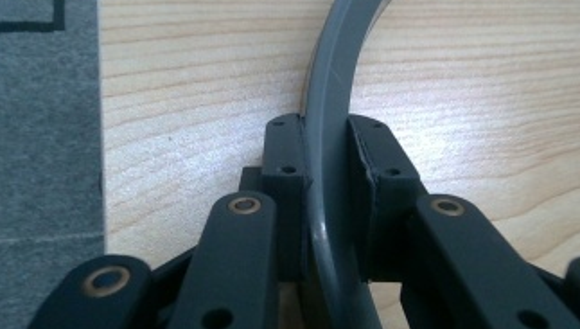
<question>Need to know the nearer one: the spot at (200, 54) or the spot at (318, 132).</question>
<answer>the spot at (318, 132)</answer>
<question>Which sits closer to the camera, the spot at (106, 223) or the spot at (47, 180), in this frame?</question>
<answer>the spot at (106, 223)</answer>
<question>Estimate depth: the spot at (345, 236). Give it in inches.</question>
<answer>3.5 inches</answer>
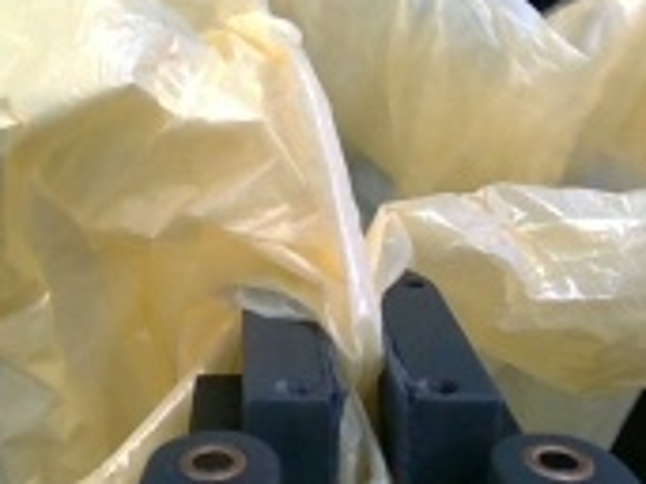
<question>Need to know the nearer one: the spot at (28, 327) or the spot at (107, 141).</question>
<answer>the spot at (107, 141)</answer>
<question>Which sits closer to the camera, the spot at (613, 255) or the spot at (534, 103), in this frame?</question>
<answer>the spot at (613, 255)</answer>
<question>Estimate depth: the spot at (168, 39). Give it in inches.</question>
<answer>4.7 inches</answer>
